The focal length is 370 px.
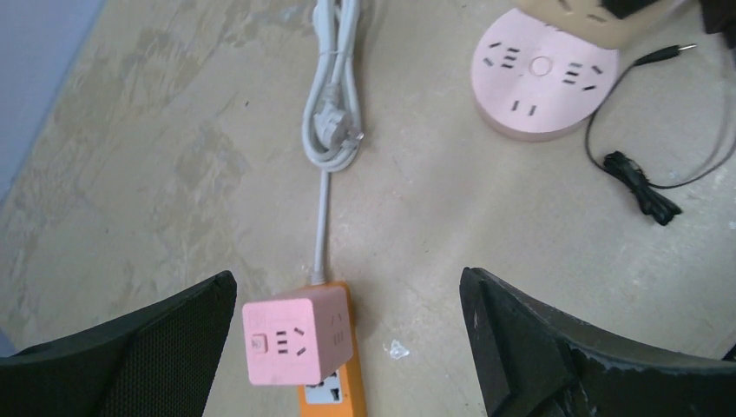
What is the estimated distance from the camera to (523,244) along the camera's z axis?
0.299 meters

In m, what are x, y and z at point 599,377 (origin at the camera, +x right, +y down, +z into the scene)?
(0.038, 0.028, 0.063)

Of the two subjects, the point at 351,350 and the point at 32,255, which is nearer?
the point at 351,350

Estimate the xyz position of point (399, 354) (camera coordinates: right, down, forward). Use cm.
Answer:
(2.3, 12.5, 32.6)

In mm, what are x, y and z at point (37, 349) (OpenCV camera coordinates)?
(-66, 27, 73)

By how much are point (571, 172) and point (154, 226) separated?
422mm

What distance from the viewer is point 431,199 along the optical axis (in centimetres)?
32.3

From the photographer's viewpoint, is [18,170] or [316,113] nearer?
[316,113]

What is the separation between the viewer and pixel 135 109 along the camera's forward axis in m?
0.431

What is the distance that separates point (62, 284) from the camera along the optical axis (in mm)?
456

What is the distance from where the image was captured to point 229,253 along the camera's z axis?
1.259 feet

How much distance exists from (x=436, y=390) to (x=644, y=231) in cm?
20.6

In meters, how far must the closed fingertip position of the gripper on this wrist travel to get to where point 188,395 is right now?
0.068

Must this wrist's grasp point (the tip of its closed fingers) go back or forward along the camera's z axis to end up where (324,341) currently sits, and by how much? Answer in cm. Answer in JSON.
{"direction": "forward", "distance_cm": 11.4}

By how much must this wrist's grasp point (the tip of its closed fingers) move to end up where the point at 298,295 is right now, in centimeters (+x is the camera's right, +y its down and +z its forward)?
(-4.8, 3.8, 12.7)

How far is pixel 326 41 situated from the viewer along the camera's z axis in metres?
0.326

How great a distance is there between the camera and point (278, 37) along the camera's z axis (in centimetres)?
37.6

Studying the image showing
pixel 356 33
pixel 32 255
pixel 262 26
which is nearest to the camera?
pixel 356 33

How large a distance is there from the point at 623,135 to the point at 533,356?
0.864 ft

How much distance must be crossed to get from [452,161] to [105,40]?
0.448 m

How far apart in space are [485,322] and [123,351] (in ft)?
0.318

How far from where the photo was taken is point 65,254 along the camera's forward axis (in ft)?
1.497

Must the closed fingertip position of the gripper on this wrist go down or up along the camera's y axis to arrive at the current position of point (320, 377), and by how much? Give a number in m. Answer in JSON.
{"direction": "down", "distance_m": 0.088}

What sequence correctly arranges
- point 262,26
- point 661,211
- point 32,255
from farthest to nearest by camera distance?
point 32,255 → point 262,26 → point 661,211

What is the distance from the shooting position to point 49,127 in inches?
18.67

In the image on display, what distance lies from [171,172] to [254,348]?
9.70 inches
